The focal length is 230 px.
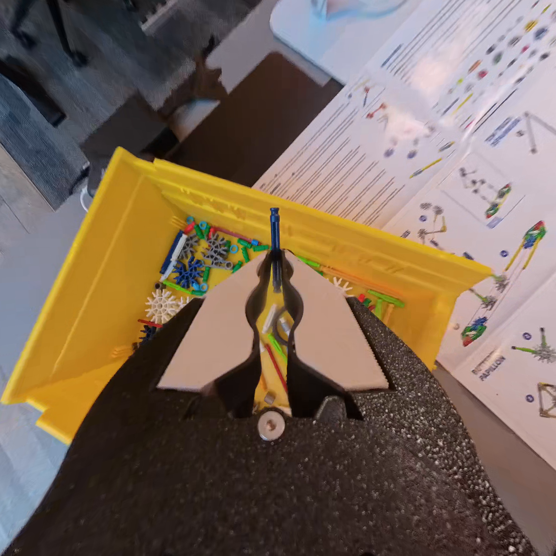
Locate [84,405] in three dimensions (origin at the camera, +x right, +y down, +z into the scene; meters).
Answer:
(-0.157, 0.103, 0.189)

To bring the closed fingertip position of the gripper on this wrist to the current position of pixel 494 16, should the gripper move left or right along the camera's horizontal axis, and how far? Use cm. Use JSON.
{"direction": "right", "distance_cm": 23.4}

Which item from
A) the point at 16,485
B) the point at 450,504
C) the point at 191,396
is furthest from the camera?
the point at 16,485

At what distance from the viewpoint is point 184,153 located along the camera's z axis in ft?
0.965

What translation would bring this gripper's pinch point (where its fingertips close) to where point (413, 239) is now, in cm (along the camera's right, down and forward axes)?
(14.1, -2.6, 9.0)

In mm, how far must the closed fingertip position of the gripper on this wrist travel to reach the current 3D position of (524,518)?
313

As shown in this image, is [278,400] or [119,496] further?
[278,400]

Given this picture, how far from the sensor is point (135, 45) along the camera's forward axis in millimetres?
1192

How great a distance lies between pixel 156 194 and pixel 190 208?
0.033m

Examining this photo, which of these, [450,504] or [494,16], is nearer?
[450,504]

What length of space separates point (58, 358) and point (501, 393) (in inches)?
15.50

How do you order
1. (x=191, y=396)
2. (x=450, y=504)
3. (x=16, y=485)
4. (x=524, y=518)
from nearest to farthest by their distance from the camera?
(x=450, y=504)
(x=191, y=396)
(x=524, y=518)
(x=16, y=485)

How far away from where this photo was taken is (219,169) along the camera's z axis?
28.5 cm

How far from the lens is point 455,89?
252mm

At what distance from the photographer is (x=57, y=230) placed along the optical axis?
302mm

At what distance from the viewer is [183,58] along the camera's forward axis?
1148 millimetres

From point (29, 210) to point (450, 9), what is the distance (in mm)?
1697

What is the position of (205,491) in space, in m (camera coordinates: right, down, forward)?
(-0.013, 0.039, 0.043)

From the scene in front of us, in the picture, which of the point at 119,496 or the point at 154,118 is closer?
the point at 119,496

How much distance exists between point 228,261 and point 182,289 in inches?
2.43

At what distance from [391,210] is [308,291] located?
199 millimetres

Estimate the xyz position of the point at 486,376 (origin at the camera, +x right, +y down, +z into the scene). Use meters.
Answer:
(0.196, 0.093, 0.219)

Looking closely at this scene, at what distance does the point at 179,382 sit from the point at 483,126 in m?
0.356

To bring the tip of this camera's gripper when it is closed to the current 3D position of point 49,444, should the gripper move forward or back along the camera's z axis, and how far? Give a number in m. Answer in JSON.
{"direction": "forward", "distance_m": 0.840}

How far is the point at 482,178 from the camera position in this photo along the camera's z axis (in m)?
0.239

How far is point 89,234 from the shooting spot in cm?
18.5

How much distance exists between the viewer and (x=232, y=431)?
0.167ft
